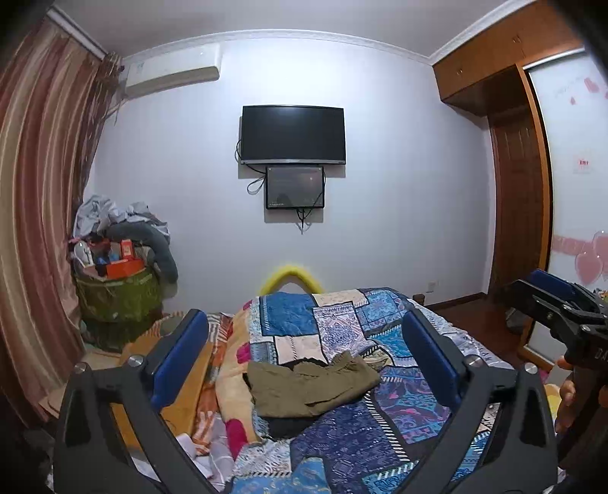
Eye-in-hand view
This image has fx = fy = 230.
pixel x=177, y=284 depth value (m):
1.56
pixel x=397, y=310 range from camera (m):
0.84
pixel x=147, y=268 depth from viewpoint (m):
1.32
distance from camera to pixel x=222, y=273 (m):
1.60
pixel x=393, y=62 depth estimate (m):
1.51
